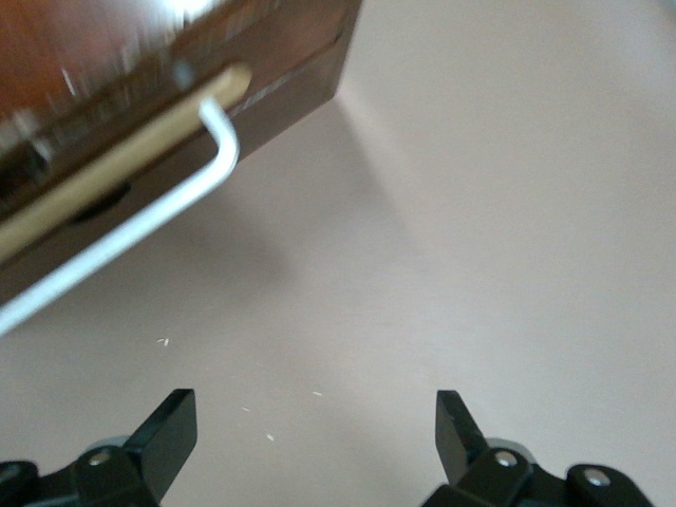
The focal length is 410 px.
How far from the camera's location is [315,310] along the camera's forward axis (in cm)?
35.2

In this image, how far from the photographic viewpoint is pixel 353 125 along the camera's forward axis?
348mm

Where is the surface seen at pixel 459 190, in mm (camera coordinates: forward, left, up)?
(360, -104, 59)

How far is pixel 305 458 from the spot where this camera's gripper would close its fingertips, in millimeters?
223

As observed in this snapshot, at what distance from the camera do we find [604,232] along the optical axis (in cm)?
37.5

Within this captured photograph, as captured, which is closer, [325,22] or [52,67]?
[52,67]

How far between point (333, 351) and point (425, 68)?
257 mm

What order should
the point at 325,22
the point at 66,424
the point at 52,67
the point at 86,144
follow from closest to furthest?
the point at 52,67
the point at 86,144
the point at 325,22
the point at 66,424

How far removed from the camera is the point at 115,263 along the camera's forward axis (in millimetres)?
334

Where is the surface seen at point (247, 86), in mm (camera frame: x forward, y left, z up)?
(205, 47, 87)

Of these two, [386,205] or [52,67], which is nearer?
[52,67]

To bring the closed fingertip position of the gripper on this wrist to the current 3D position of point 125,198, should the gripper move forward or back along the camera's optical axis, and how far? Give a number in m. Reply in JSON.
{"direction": "forward", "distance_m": 0.073}

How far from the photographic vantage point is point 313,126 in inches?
13.57

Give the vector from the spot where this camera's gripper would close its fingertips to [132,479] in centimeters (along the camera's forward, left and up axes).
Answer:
(-7.0, 3.8, 1.1)

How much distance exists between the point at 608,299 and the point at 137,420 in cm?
43.3

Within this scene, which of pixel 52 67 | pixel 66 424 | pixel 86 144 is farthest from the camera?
pixel 66 424

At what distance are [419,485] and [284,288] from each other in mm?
216

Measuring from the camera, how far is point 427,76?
35.1cm

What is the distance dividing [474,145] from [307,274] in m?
0.185

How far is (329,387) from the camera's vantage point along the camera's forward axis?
0.355 metres

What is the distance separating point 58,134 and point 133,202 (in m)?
0.120

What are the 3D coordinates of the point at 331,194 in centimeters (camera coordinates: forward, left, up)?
(34.9, 0.9, 5.4)

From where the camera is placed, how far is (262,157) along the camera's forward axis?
0.342 metres

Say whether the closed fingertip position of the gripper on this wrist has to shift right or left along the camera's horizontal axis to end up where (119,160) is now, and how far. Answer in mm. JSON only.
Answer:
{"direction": "left", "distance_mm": 87}

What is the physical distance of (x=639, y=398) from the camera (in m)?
0.385

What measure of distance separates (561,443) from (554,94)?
320mm
